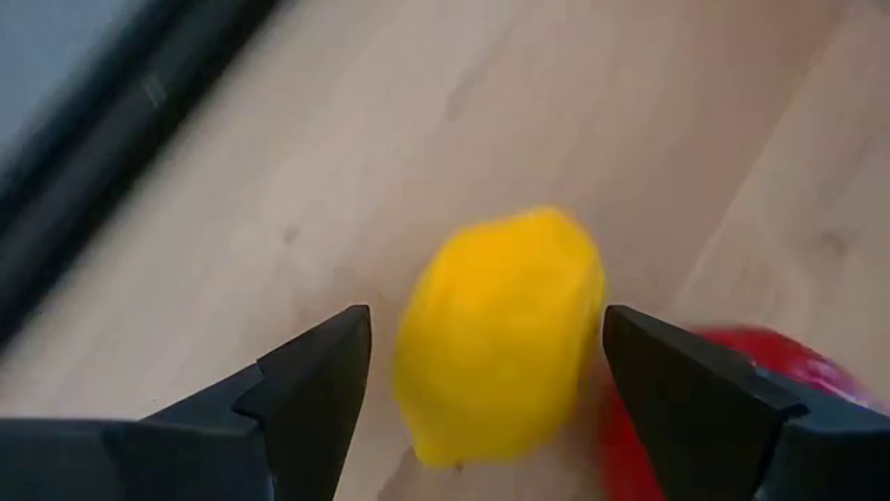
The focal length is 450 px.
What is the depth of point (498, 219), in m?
0.14
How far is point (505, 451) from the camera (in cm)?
10.4
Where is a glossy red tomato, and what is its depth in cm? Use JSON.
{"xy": [773, 350], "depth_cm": 11.6}
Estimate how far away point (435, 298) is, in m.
0.10
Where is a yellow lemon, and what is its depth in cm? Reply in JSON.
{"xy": [498, 329], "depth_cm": 9.7}
